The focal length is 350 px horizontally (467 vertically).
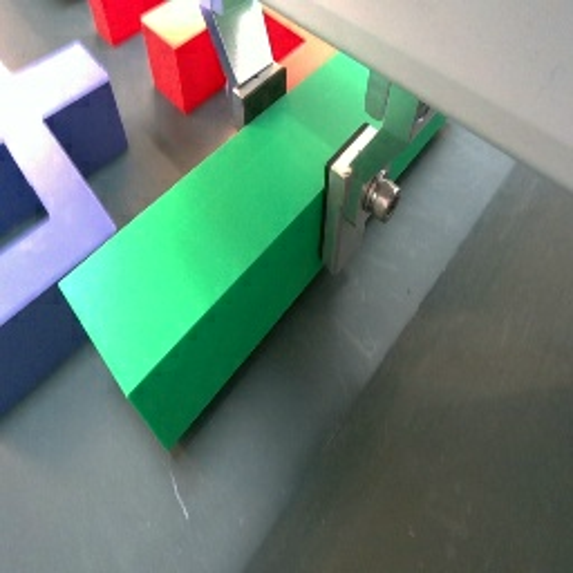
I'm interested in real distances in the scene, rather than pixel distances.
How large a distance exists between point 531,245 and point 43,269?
17.2 centimetres

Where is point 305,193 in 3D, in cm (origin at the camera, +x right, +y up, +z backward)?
(0.9, 2.5, -12.8)

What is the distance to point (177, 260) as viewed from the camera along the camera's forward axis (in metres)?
0.12

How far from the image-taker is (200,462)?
12.3cm

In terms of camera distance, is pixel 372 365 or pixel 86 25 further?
pixel 86 25

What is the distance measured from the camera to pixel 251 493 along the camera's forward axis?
0.12 metres

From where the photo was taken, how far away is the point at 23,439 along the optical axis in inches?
4.88

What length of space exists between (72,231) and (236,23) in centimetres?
8.5

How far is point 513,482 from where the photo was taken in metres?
0.08

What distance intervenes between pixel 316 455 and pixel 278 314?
0.04 meters

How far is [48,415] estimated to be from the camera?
5.03 inches

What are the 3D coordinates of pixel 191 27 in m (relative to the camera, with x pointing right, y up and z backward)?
(-0.046, 0.101, -0.181)

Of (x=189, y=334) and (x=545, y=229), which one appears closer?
(x=189, y=334)

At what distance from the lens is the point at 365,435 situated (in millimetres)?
110

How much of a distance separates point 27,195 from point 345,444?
161 mm

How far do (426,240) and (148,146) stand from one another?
14.7 cm

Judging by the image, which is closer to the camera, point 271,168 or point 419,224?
point 271,168

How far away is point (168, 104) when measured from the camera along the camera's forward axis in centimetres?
20.1

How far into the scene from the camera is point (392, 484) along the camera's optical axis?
92 mm

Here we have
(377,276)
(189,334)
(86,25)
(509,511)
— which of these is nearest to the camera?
(509,511)

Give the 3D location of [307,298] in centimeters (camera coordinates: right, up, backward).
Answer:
(1.2, -0.4, -15.1)

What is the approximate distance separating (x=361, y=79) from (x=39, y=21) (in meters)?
0.22

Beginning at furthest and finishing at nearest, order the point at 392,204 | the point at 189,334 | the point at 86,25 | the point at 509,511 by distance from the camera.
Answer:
the point at 86,25, the point at 392,204, the point at 189,334, the point at 509,511
